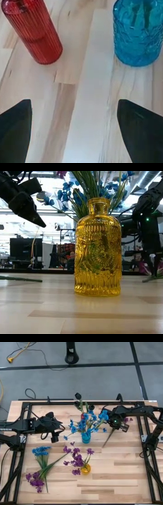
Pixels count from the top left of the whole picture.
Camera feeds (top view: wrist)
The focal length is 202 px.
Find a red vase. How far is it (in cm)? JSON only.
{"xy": [32, 23], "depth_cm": 25.6}
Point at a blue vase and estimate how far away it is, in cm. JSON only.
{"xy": [141, 19], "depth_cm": 21.7}
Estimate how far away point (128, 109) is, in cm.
9.1
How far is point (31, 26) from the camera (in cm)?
25.9
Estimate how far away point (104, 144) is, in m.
0.247
